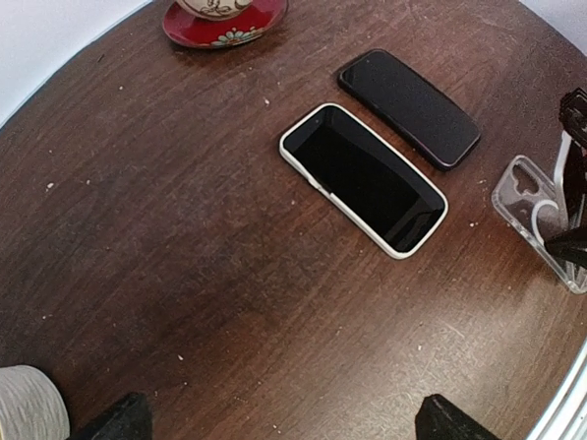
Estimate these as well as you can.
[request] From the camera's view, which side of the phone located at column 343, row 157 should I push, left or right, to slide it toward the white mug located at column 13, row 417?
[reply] Right
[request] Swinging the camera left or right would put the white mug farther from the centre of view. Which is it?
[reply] Right
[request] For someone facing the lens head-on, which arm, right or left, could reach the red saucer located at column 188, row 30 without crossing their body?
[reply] Right
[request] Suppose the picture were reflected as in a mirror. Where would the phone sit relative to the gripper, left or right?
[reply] Left
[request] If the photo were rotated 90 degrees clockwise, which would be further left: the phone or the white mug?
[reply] The white mug
